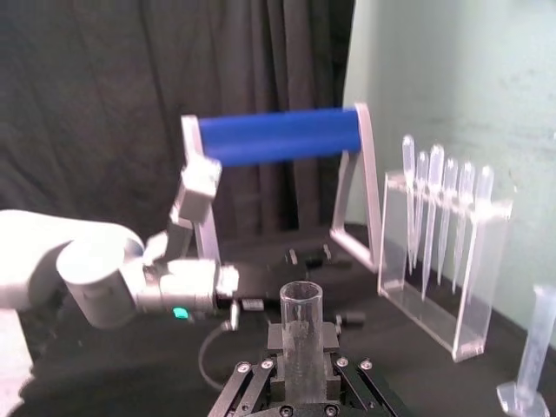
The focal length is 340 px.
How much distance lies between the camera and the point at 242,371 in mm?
143

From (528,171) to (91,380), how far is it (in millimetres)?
817

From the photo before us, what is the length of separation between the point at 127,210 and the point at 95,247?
90.6cm

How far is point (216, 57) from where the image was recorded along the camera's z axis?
1030 mm

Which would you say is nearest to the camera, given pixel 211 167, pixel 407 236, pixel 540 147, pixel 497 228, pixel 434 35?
pixel 211 167

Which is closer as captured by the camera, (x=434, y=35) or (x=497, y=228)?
(x=497, y=228)

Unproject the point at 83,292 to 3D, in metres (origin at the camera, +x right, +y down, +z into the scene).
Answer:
(-0.181, 0.072, 0.311)

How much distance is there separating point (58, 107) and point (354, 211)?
946 mm

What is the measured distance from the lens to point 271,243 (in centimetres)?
71.2

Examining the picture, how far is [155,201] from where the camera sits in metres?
1.172

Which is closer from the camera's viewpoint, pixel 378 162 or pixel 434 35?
pixel 434 35

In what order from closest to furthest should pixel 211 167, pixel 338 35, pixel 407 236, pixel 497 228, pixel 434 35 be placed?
pixel 211 167
pixel 497 228
pixel 407 236
pixel 434 35
pixel 338 35

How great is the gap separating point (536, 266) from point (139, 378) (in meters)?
0.749

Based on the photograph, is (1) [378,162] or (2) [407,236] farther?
(1) [378,162]

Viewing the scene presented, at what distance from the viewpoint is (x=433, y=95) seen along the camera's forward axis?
2.930ft

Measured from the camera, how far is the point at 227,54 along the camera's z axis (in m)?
1.008

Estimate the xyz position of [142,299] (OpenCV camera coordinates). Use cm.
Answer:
(-13.4, 8.3, 33.0)

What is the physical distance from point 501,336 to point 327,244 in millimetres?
338

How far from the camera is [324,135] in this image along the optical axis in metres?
0.541

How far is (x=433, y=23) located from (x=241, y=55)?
516 millimetres

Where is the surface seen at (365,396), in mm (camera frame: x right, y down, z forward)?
(32, 71, 131)

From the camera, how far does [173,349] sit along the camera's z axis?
0.440 metres

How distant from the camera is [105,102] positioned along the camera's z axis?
1053 millimetres
